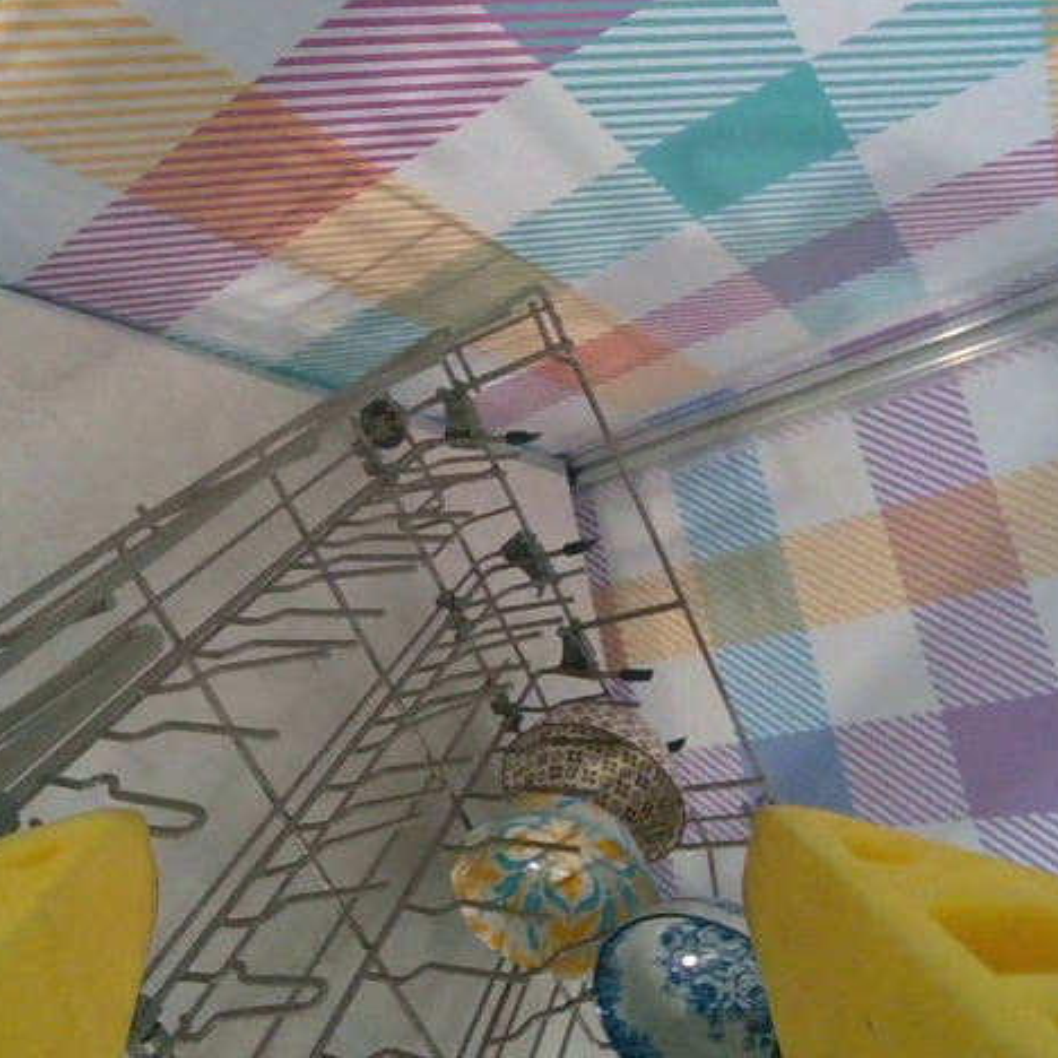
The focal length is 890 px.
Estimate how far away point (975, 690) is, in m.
0.719
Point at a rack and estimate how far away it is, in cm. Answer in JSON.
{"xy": [356, 584], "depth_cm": 56.6}
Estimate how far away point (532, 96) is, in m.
0.389
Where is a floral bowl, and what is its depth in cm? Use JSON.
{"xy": [557, 876], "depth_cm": 46.3}
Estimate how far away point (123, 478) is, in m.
0.450
